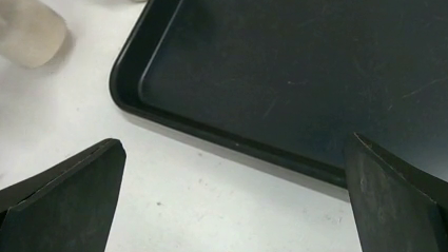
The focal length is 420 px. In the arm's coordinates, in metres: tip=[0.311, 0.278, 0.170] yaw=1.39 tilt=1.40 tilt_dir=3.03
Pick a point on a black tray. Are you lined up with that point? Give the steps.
Black tray: at (411, 20)
Spot straight below the gripper: (321, 225)
Offset right in the image: about 0.083 m
Offset up in the image: about 0.139 m
Image right, in the arm's axes = (cos(yaw), sin(yaw)) = (cos(1.39), sin(1.39)) = (0.180, 0.984)
Image up, in the arm's axes = (-sin(yaw), cos(yaw)) = (-0.984, 0.180)
Move = offset right * image right + offset up * image up = 0.083 * (0.180, 0.984) + 0.139 * (-0.984, 0.180) = (-0.122, 0.107) m
Target = tip + move = (0.311, 0.278) + (-0.122, 0.107) = (0.189, 0.385) m
Length of the move = sqrt((-0.122)^2 + 0.107^2) = 0.162 m
Lined up (within 0.02 m)? 0.162 >= 0.02, so no
